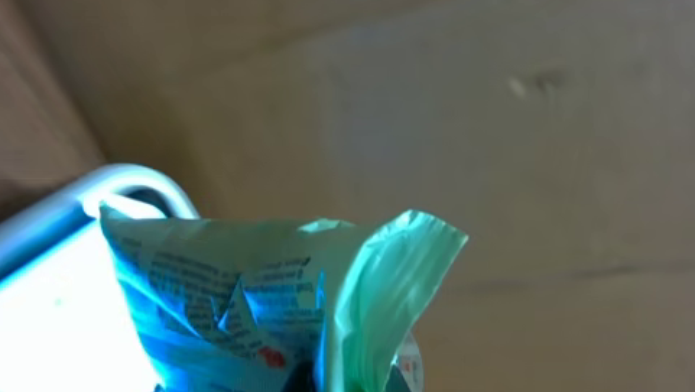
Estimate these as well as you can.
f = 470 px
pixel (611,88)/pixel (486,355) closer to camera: pixel (611,88)
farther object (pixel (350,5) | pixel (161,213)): pixel (350,5)
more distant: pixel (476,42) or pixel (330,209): pixel (330,209)
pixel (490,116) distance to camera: 20.7 centimeters
